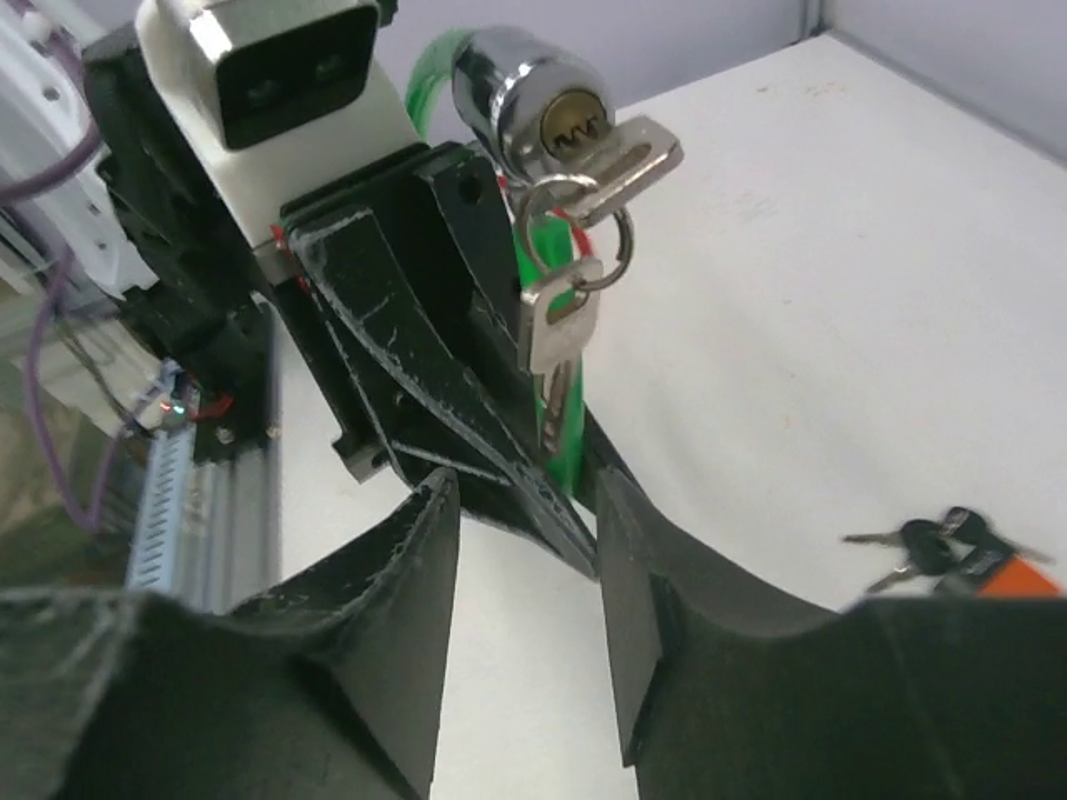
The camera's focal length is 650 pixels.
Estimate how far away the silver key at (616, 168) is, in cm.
10.2
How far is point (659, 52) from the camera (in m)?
0.814
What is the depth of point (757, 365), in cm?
48.3
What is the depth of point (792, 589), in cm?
37.5
